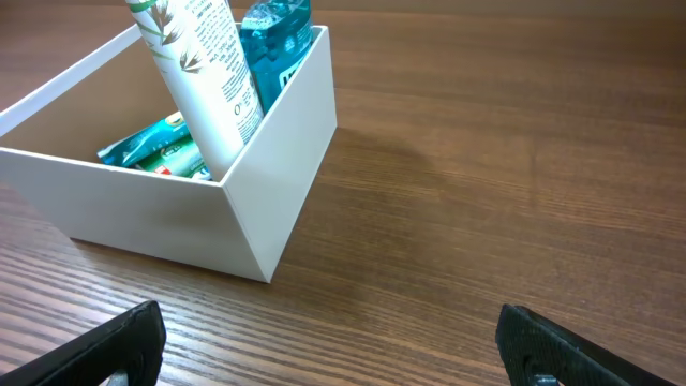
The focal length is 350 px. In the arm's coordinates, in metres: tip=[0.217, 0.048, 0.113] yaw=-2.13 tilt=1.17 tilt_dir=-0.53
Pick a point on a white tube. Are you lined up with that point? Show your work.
White tube: at (189, 31)
Where the gripper would land, going straight down: below the picture
Offset right in the picture ≈ -0.069 m
Offset up in the picture ≈ 0.124 m
Picture right, in the arm's axes = (cos(yaw), sin(yaw)) = (cos(-2.13), sin(-2.13)) = (-0.531, -0.848)
Picture up, in the arm's axes = (-sin(yaw), cos(yaw)) = (0.848, -0.531)
Move = offset right · picture right + offset up · picture up = -0.069 · (-0.531, -0.848) + 0.124 · (0.848, -0.531) = (0.142, -0.007) m
Target = tip + move = (0.217, 0.048) + (0.142, -0.007) = (0.359, 0.041) m
Distance to move = √(0.142² + (-0.007)²) = 0.142 m
Lined up (within 0.02 m)? 0.142 ≥ 0.02, so no
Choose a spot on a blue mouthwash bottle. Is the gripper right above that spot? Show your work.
Blue mouthwash bottle: at (277, 21)
Where the gripper would land, going straight down: below the picture
Offset right in the picture ≈ -0.042 m
Offset up in the picture ≈ 0.194 m
Picture right, in the arm's axes = (cos(yaw), sin(yaw)) = (cos(-2.13), sin(-2.13)) = (-0.531, -0.848)
Picture up, in the arm's axes = (-sin(yaw), cos(yaw)) = (0.848, -0.531)
Move = offset right · picture right + offset up · picture up = -0.042 · (-0.531, -0.848) + 0.194 · (0.848, -0.531) = (0.187, -0.067) m
Target = tip + move = (0.217, 0.048) + (0.187, -0.067) = (0.404, -0.019) m
Distance to move = √(0.187² + (-0.067)²) = 0.199 m
Lined up (within 0.02 m)? 0.199 ≥ 0.02, so no
